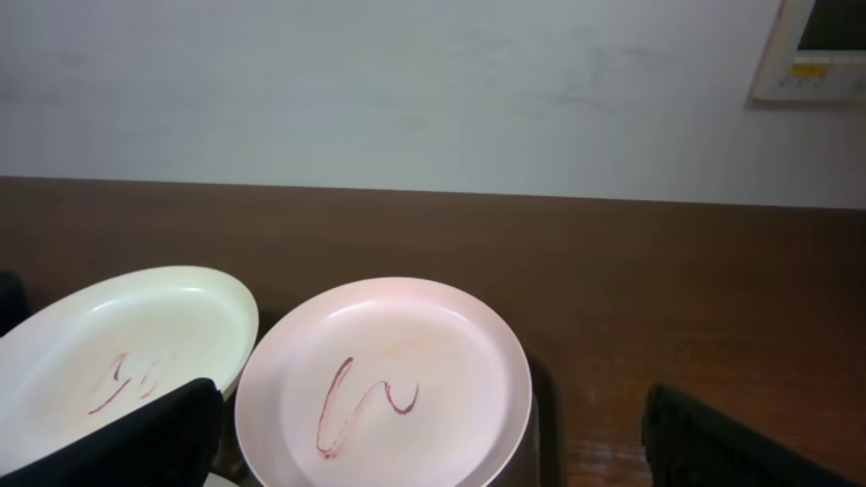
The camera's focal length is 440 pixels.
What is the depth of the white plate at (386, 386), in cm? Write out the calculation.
Actual span ≈ 18.1 cm
Edges: (241, 382), (529, 382)
Apparent span = 529 - 241 = 288 px
Distance from the camera = focal length × actual span / apparent span = 440 × 18.1 / 288 = 27.7 cm
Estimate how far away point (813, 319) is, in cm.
36.2
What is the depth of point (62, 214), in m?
0.553
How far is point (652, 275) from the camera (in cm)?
42.1
